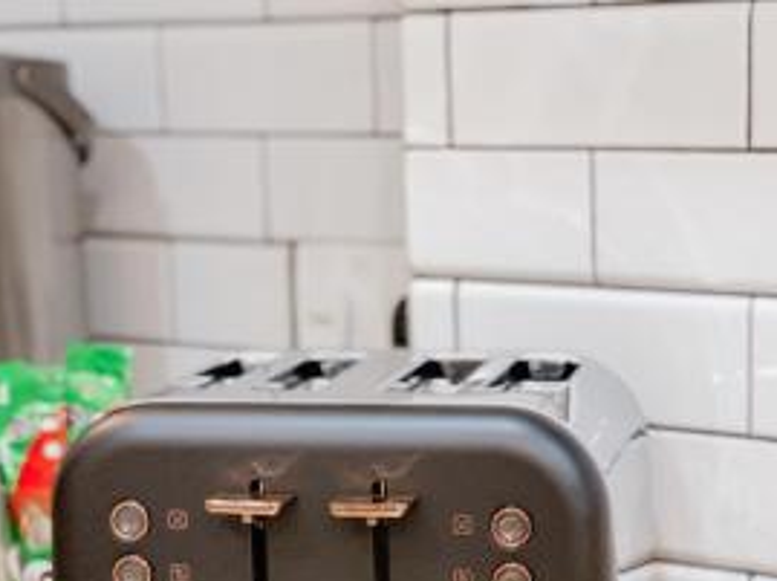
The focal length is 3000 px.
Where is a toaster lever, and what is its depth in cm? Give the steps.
Position in the image: (249, 507)
Endpoints: (206, 507), (290, 504)
Span in pixels = sqrt((290 - 206)^2 + (507 - 504)^2) = 84 px
Real span: about 4.4 cm
Depth = focal length * real span / span in pixels = 3000 * 4.4 / 84 = 157.1 cm
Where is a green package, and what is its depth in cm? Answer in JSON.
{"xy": [41, 440], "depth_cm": 187.2}
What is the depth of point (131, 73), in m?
2.218
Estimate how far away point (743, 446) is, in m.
1.781
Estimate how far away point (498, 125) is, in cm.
183.6
